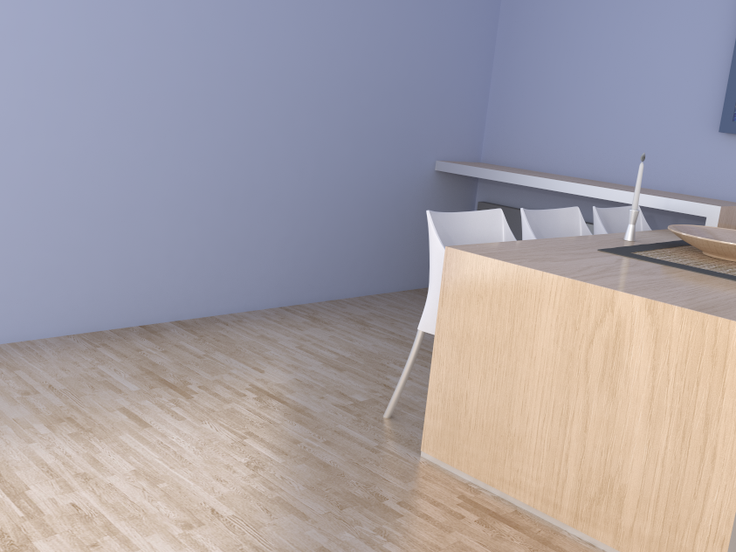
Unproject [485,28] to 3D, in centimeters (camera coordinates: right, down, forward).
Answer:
(76, -160, 495)

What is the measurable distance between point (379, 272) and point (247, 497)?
265 cm

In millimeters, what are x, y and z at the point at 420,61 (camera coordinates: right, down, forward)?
(314, -1285, 4607)

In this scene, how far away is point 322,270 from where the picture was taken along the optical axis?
4.44 meters

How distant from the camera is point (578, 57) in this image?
15.2 feet

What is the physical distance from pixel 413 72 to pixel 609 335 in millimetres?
2900

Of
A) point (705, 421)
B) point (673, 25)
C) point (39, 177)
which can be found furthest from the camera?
point (673, 25)

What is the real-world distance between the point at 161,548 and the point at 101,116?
2.05 metres

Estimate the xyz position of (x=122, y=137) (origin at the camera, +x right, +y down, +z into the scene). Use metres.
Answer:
(-1.08, -0.61, 3.44)

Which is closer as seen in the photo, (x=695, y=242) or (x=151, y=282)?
(x=695, y=242)

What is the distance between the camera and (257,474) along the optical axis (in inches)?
93.4

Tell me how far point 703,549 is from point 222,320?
2590mm

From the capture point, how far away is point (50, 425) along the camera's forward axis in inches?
101

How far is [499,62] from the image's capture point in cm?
505

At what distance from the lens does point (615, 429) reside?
207 cm

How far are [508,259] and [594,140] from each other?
8.44 ft

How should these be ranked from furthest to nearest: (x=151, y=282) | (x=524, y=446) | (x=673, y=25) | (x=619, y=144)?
(x=619, y=144), (x=673, y=25), (x=151, y=282), (x=524, y=446)

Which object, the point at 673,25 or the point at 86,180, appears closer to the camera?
the point at 86,180

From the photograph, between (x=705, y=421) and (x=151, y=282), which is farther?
(x=151, y=282)

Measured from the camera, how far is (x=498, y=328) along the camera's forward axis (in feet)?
7.63

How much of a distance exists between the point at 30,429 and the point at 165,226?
1.36 m

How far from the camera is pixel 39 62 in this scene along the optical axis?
313 centimetres

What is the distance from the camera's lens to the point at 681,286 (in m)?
2.18
